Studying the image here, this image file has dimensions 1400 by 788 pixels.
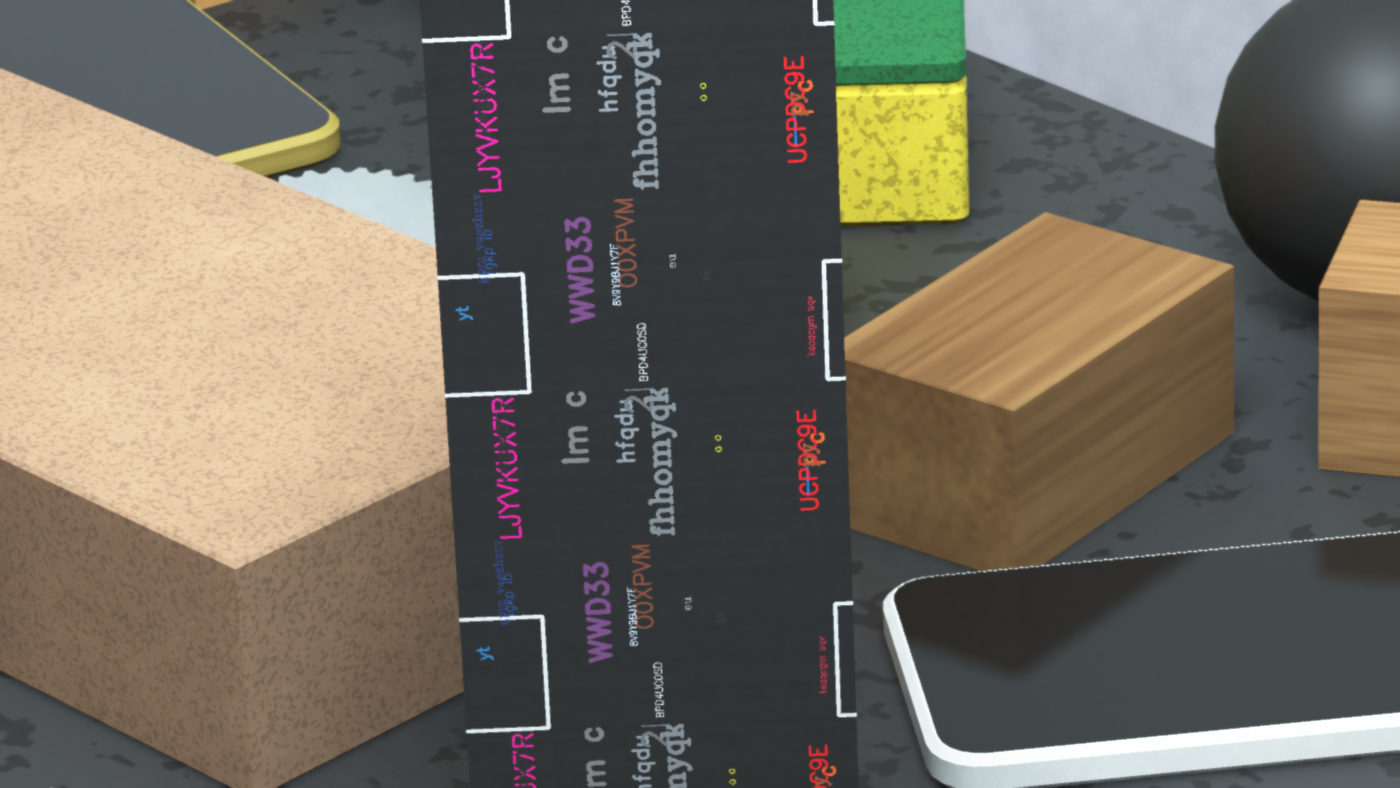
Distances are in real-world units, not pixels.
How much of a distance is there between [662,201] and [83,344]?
217 mm

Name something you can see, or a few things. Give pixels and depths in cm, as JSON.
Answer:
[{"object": "block", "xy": [1036, 393], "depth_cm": 121.4}]

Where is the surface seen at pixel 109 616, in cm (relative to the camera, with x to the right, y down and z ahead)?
(-10.9, 4.1, 117.5)

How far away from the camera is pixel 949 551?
1233 millimetres

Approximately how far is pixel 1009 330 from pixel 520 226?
0.218 m

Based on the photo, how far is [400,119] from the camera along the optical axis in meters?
1.430

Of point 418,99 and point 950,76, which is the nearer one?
point 950,76

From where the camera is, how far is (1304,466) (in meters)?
1.264

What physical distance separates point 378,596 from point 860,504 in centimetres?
11.7

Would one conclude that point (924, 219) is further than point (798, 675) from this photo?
Yes

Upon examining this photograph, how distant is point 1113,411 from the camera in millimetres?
1238

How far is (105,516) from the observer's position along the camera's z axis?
3.821ft

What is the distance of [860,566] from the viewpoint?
1234 millimetres

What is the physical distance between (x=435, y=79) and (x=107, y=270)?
0.780ft

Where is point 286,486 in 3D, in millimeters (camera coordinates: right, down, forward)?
(-76, 17, 1167)

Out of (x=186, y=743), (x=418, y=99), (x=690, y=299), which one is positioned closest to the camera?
(x=690, y=299)

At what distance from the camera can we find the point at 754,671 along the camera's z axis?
107.7 centimetres

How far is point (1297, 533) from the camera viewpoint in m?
1.239
